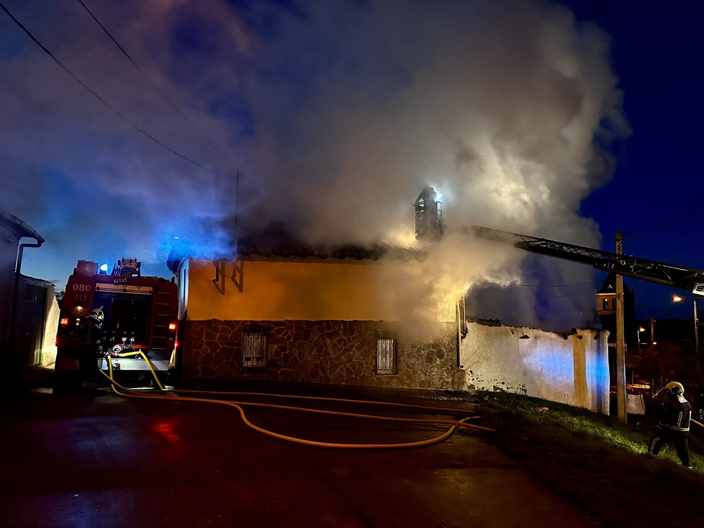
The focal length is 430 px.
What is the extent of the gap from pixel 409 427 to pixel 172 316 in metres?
6.82

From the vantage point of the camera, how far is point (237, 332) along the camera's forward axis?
39.7 feet

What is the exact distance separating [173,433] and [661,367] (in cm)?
4850

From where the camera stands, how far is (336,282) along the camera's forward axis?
41.7 ft

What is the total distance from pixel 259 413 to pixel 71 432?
9.39 ft

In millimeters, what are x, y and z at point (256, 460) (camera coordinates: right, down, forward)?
(-1143, 2341, 5156)

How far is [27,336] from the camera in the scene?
1488cm

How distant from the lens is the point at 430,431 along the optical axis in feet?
23.9

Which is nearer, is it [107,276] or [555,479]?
[555,479]

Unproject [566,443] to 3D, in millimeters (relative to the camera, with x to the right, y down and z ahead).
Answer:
(3297, 2753, 6633)

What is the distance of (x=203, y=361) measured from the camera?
11875 millimetres

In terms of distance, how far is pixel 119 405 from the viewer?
810cm

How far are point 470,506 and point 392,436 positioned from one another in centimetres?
255

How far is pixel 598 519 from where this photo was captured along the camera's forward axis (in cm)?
415

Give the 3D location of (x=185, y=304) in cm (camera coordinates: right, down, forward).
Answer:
(-488, 119, 1264)

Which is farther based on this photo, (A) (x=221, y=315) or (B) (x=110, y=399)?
(A) (x=221, y=315)

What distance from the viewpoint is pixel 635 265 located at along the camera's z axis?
17.5 meters

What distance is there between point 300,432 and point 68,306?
6912 mm

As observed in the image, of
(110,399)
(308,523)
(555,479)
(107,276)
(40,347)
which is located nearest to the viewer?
(308,523)

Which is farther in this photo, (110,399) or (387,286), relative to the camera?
(387,286)

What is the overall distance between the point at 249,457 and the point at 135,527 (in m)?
1.94

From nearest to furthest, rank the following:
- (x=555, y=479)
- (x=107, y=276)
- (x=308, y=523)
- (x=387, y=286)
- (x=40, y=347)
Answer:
1. (x=308, y=523)
2. (x=555, y=479)
3. (x=107, y=276)
4. (x=387, y=286)
5. (x=40, y=347)

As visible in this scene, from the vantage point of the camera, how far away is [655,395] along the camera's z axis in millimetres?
30516
